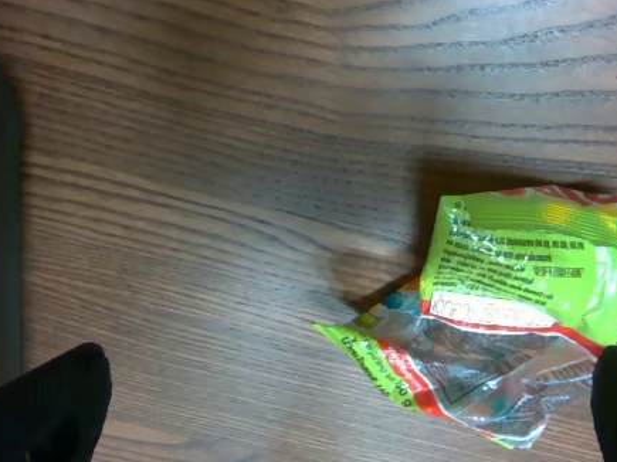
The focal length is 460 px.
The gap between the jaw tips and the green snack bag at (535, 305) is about 10.2 cm.
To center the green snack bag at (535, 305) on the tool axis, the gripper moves 7.1 cm right and 3.4 cm down.
